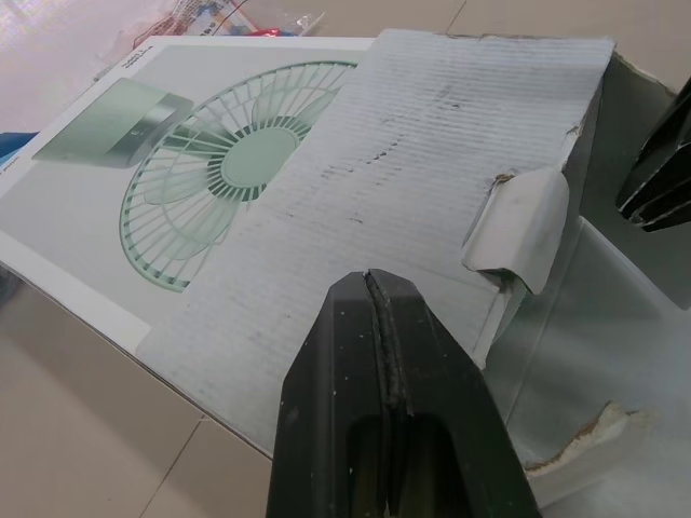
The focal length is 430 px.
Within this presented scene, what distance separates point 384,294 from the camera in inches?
3.52

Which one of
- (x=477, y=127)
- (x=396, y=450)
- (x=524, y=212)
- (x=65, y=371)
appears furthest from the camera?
(x=65, y=371)

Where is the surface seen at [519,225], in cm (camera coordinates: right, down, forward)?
(4.0, -0.7, 9.8)

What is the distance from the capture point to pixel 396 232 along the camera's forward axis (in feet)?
0.36

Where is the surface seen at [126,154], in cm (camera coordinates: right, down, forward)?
(-9.2, -4.3, 17.7)

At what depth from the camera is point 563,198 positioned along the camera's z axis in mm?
101

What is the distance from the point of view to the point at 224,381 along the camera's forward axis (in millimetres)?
97

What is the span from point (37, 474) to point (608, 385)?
0.24m

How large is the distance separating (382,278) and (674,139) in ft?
0.22

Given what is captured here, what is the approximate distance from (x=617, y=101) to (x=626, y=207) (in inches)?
2.44

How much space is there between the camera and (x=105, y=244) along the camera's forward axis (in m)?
0.14

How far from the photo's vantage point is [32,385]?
0.23 meters

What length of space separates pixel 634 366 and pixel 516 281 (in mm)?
86

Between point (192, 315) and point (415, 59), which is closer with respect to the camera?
point (192, 315)

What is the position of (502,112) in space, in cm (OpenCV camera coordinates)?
(4.5, -4.2, 12.2)

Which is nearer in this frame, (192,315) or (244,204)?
(192,315)

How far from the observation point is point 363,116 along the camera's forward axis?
140 millimetres

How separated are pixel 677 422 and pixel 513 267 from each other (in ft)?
0.31

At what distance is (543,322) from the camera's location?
16.1 centimetres

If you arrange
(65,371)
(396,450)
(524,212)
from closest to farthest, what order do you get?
(396,450) < (524,212) < (65,371)

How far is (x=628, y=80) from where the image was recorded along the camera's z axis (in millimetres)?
125

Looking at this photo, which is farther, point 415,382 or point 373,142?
point 373,142

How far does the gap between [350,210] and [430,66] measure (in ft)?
0.21
